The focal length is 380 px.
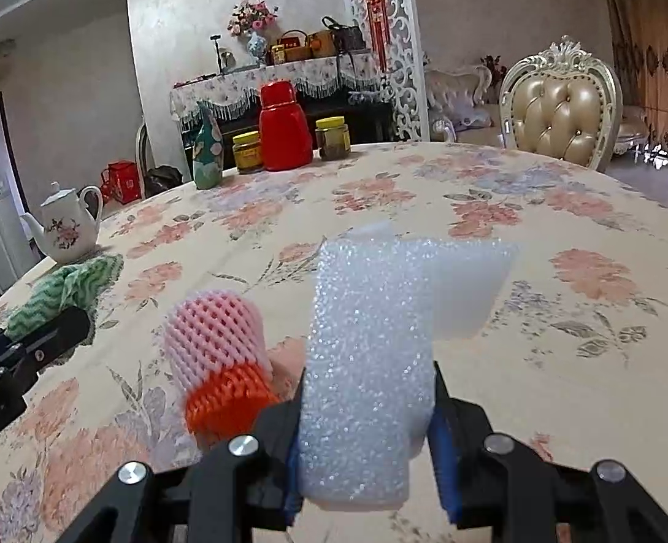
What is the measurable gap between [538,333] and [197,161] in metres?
0.92

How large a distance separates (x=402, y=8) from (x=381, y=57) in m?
0.48

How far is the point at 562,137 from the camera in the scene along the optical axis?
1060mm

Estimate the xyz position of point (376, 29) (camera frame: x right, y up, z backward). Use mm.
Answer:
(280, 1847, -2446)

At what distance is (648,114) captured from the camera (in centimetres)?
349.7

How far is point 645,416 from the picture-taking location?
166mm

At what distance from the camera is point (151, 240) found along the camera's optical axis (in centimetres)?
66.3

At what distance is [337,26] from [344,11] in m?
0.31

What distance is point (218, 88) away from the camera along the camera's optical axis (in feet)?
7.68

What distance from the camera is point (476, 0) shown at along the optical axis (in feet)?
9.89

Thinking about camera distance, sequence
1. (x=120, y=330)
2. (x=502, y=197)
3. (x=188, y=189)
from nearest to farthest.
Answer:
(x=120, y=330)
(x=502, y=197)
(x=188, y=189)

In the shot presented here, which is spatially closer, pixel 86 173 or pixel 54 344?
pixel 54 344

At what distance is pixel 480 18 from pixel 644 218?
3.88 metres

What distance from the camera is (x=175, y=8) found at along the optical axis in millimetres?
2224

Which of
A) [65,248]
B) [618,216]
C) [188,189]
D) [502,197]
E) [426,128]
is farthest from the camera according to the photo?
[426,128]

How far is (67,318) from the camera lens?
0.16 m

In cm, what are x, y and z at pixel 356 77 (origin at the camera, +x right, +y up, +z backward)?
(14.1, 150.9, -265.8)

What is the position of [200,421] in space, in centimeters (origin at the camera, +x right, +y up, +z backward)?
(-8.8, -9.5, -22.0)

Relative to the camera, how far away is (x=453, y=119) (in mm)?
2865

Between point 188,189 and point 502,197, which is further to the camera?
point 188,189

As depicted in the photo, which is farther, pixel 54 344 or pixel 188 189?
pixel 188 189

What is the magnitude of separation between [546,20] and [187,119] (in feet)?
13.95

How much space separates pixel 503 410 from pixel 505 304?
0.400 feet
